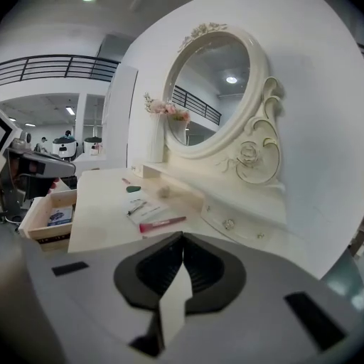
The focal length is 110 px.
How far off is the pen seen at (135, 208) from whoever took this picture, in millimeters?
282 mm
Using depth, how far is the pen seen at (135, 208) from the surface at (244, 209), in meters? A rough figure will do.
0.27 m
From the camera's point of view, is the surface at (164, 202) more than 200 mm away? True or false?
true
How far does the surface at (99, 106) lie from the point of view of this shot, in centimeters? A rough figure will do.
261 cm
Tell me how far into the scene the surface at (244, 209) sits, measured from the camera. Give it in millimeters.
183 mm
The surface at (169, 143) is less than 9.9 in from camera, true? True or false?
false
